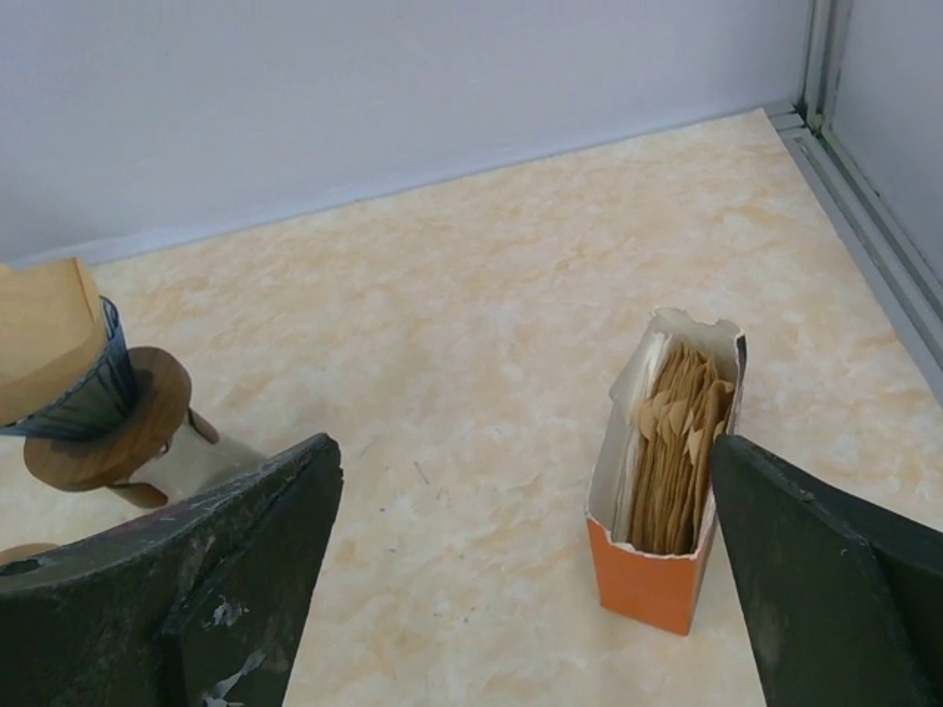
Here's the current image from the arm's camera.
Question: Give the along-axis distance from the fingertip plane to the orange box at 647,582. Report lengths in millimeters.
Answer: 43 millimeters

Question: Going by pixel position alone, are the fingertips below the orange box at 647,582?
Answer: no

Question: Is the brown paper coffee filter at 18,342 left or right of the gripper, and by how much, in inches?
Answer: 10.6 inches to the left

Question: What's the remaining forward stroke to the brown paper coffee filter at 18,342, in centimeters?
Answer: 13.8 centimeters

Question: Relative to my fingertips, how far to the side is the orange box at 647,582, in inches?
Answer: 2.2 inches to the right

